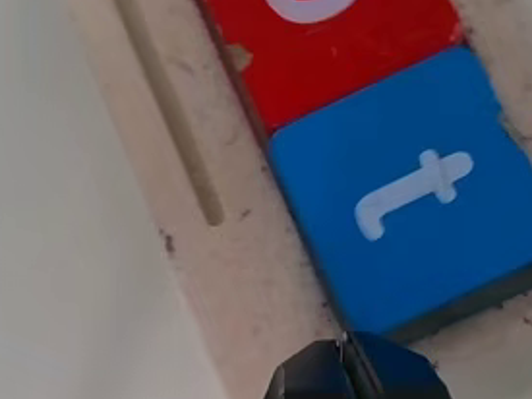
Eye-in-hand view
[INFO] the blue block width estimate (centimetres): 3.1
